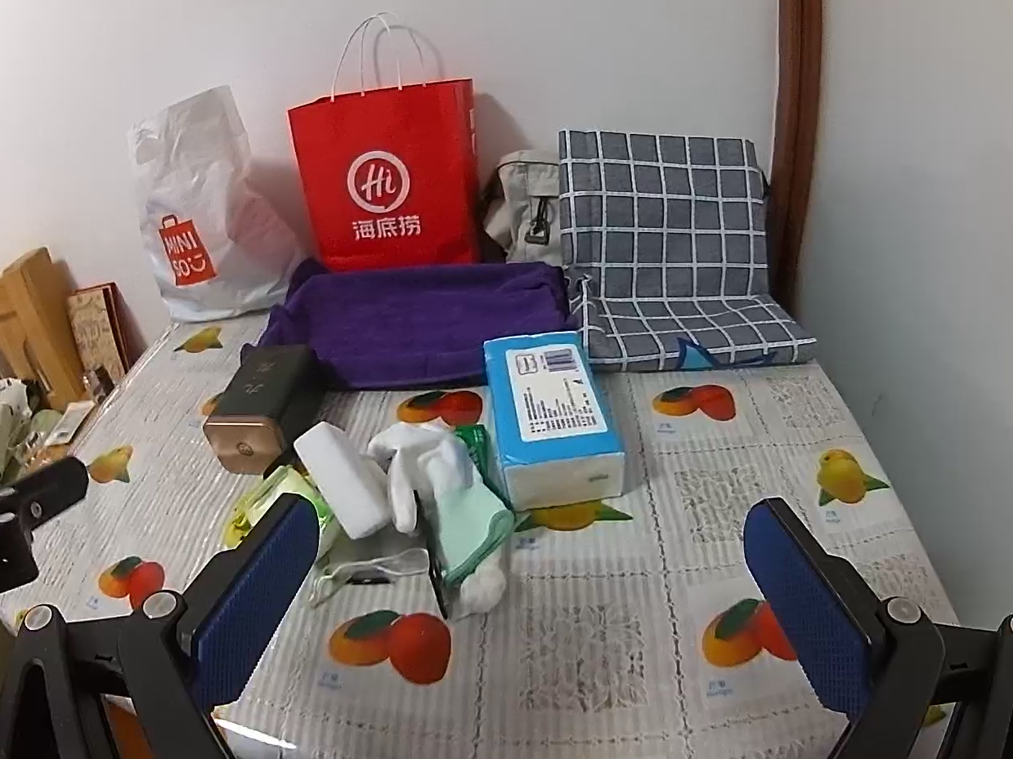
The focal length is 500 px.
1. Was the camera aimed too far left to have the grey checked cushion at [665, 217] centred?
yes
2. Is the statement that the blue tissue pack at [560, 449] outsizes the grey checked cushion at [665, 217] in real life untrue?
yes
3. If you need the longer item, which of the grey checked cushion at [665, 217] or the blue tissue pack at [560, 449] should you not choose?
the blue tissue pack
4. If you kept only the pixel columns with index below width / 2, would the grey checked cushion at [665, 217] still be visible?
no
